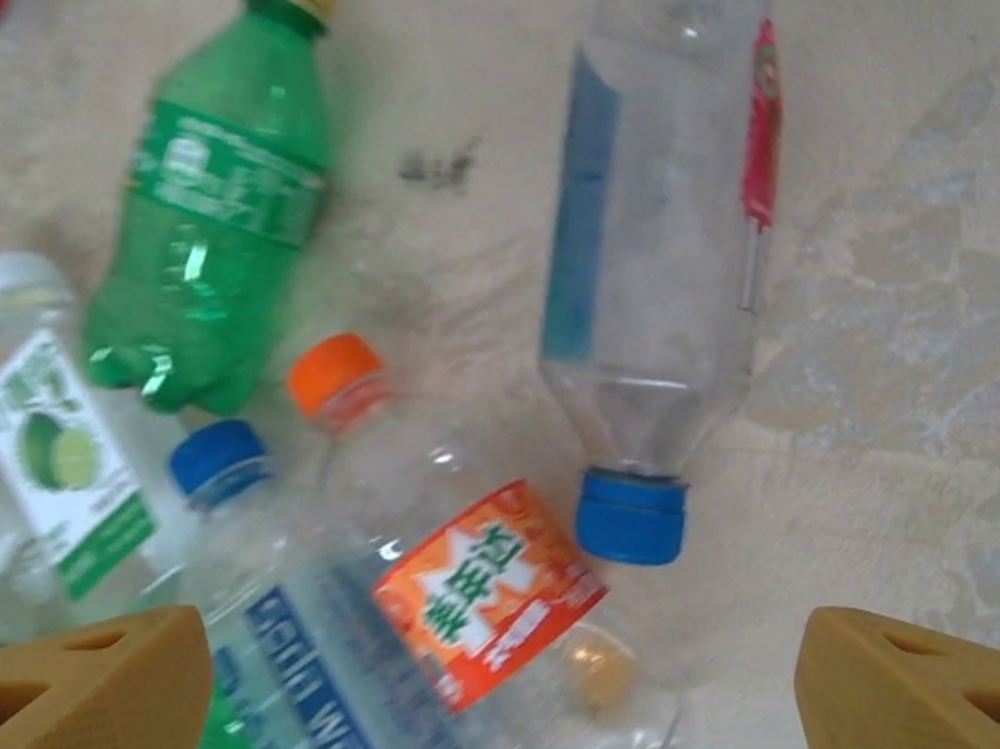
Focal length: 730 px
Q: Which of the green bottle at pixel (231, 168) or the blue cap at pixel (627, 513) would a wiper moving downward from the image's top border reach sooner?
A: The green bottle
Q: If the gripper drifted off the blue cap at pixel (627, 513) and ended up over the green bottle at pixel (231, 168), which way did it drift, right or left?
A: Left
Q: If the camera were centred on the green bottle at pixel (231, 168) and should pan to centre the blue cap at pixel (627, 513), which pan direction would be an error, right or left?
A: Left
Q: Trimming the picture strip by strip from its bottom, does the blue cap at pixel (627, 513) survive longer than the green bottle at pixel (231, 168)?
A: No
